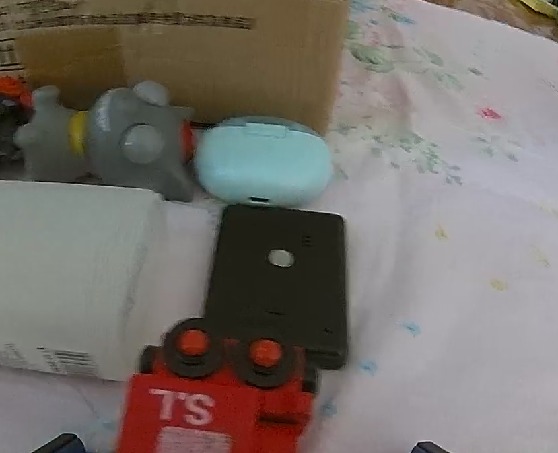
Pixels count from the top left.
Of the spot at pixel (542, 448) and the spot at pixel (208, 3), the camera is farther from the spot at pixel (208, 3).
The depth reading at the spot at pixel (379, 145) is 25 cm.
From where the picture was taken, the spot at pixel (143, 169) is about 20 cm away.
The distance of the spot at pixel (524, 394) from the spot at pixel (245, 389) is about 11 cm.
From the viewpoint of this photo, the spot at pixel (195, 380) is 13 cm away.
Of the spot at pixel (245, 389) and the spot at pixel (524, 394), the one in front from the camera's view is the spot at pixel (245, 389).
